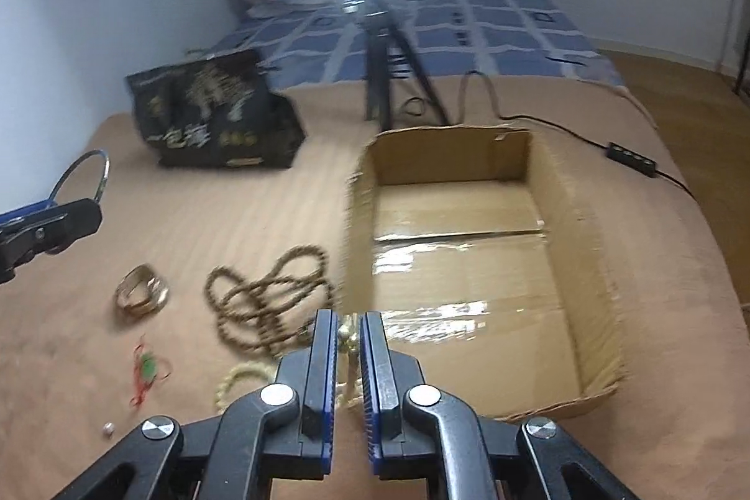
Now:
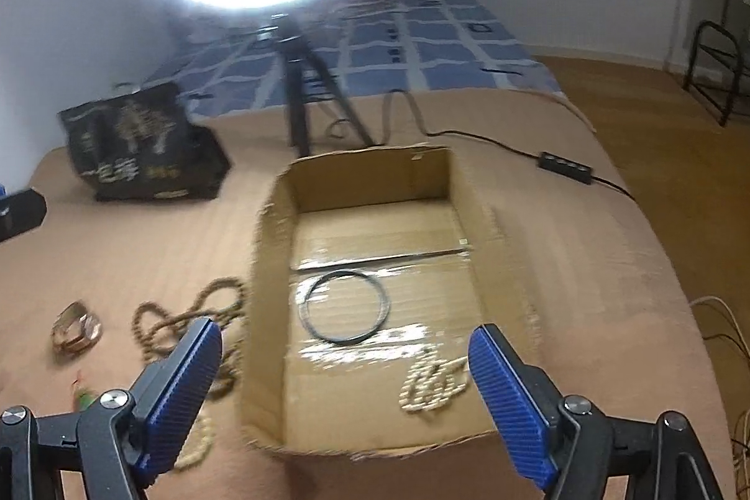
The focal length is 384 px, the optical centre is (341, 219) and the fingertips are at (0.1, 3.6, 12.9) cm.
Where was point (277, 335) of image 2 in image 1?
[363, 303]
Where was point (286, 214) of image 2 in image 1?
[369, 185]
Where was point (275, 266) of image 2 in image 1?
[361, 235]
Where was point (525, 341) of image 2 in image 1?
[607, 317]
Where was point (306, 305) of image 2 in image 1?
[389, 275]
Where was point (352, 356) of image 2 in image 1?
[437, 326]
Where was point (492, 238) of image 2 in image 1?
[573, 219]
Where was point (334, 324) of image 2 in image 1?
[419, 294]
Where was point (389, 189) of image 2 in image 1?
[469, 168]
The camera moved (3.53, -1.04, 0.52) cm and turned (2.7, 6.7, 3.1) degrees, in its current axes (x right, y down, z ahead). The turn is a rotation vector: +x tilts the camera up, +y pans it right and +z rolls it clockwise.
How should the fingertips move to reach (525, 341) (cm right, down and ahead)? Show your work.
In image 1: (607, 317)
Lens distortion: too large to triangulate
Depth by eye ≈ 20.6 cm
Right of the camera ≈ 11.3 cm
Down from the camera ≈ 7.4 cm
From the fingertips = (right, down, depth) - fingertips = (11.3, 7.4, 20.6) - (0.1, 3.6, 12.9) = (11.2, 3.8, 7.7) cm
Between the fingers? no
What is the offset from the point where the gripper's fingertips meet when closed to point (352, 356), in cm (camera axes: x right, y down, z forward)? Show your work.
In image 1: (437, 326)
Lens distortion: too large to triangulate
Depth by eye ≈ 26.8 cm
Right of the camera ≈ 0.8 cm
Down from the camera ≈ 10.0 cm
From the fingertips = (right, down, depth) - fingertips = (0.8, 10.0, 26.8) - (0.1, 3.6, 12.9) = (0.7, 6.4, 13.9) cm
Between the fingers? no
